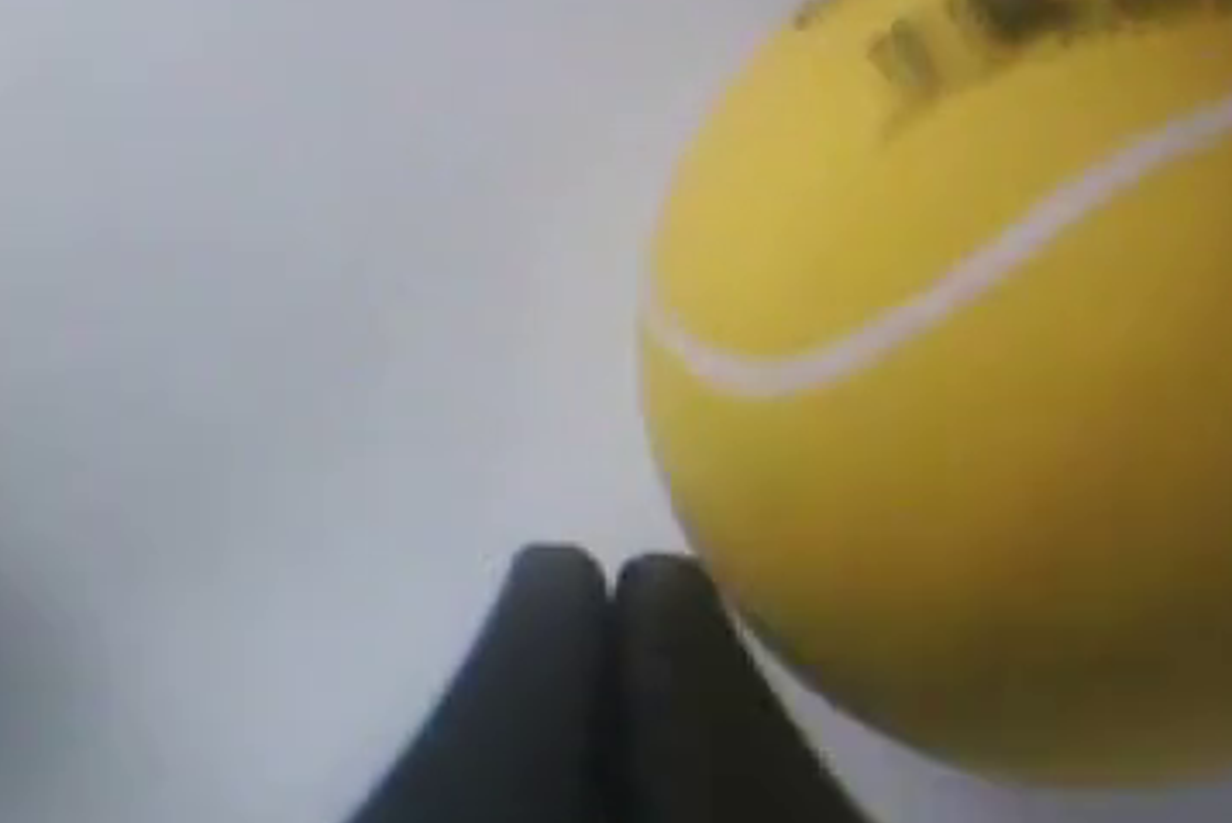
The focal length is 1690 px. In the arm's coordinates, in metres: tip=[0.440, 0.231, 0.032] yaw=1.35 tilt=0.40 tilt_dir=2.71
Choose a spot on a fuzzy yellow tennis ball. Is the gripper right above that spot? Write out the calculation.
Fuzzy yellow tennis ball: pixel (1099, 342)
Where the gripper would land: (571, 614)
Offset right in the image ≈ 0.023 m
Offset up in the image ≈ 0.026 m
Image right, in the arm's axes = (cos(yaw), sin(yaw)) = (cos(1.35), sin(1.35)) = (0.219, 0.976)
Image up, in the arm's axes = (-sin(yaw), cos(yaw)) = (-0.976, 0.219)
Move = offset right * image right + offset up * image up = 0.023 * (0.219, 0.976) + 0.026 * (-0.976, 0.219) = (-0.020, 0.028) m
Target = tip + move = (0.440, 0.231) + (-0.020, 0.028) = (0.420, 0.259) m
Distance to move = sqrt((-0.020)^2 + 0.028^2) = 0.034 m
Lined up (within 0.02 m)? 0.034 >= 0.02, so no
